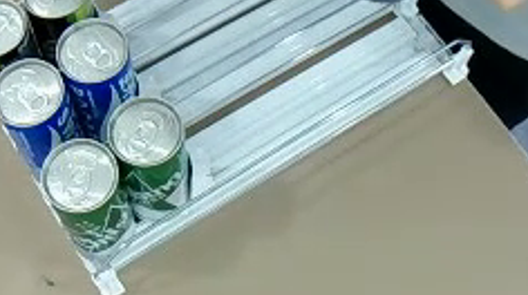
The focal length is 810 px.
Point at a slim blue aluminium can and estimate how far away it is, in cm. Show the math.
Pixel: (92, 56)
Edges: (67, 86), (132, 69)
Apparent size = √((132 - 67)² + (86 - 69)²) = 67 px
Real size ≈ 4.7 cm
Depth = focal length · real size / apparent size = 810 · 4.7 / 67 = 56.8 cm
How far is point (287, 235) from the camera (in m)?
0.663
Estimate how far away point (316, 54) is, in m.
0.718
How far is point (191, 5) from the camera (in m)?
0.724
